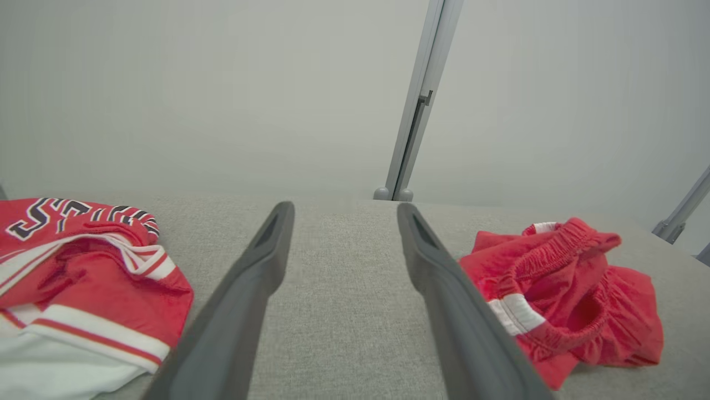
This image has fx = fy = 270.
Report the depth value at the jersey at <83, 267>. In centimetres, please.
I'd say 17 centimetres.
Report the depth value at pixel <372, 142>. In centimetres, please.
I'd say 67 centimetres.
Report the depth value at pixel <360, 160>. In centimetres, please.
I'd say 69 centimetres.
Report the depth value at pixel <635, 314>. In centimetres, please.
I'd say 20 centimetres.
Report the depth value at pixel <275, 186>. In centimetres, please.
I'd say 70 centimetres.
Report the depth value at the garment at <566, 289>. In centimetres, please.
I'd say 19 centimetres.
